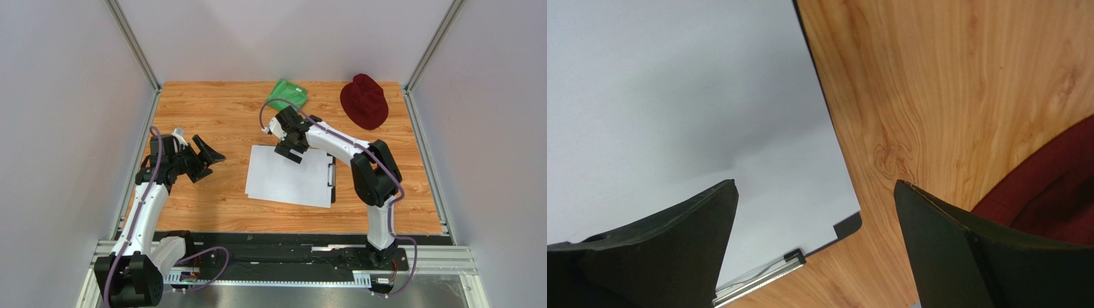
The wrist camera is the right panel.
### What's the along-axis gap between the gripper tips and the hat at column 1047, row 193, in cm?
8.5

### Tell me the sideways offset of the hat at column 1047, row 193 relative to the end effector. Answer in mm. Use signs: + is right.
+270

